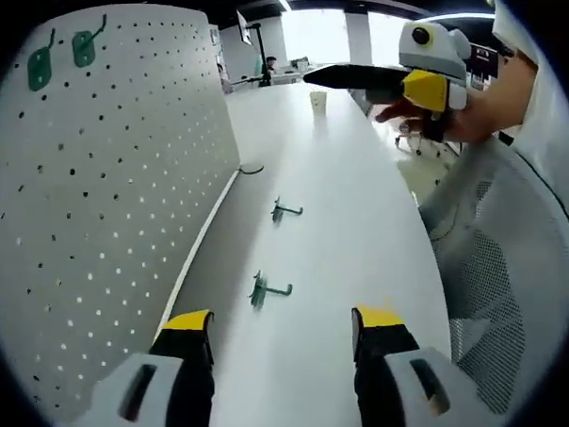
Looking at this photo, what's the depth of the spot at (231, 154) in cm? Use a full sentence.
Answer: By my estimate, the spot at (231, 154) is 39.8 cm from the camera.
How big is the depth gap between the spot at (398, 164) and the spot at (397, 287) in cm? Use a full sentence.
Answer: Relative to the spot at (397, 287), the spot at (398, 164) is further back by 155.2 cm.
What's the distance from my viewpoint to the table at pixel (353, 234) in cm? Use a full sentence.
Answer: The table at pixel (353, 234) is at a depth of 27.0 cm.
